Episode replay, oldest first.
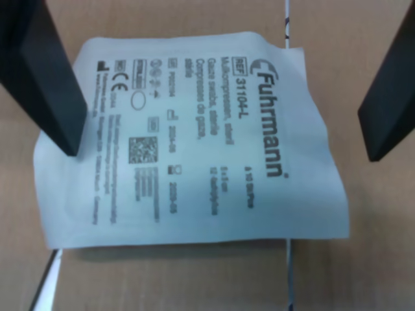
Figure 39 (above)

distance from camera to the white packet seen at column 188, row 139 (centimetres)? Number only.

11.7

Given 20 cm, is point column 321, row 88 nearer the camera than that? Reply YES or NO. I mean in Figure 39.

YES

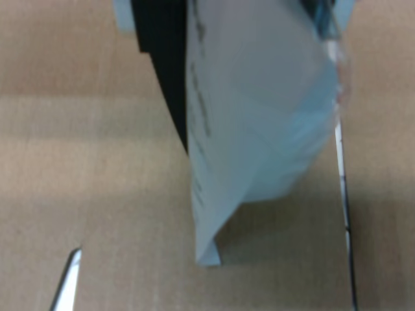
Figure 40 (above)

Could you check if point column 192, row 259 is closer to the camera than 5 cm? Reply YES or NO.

NO

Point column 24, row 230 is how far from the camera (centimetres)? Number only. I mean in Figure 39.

13.6

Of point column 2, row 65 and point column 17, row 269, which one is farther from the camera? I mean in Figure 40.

point column 2, row 65

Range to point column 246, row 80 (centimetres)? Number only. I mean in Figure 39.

12.7

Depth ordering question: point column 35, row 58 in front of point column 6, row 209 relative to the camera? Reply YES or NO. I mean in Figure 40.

NO

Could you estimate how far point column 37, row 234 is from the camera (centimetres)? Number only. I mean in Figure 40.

12.0

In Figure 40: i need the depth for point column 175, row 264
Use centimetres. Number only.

11.5

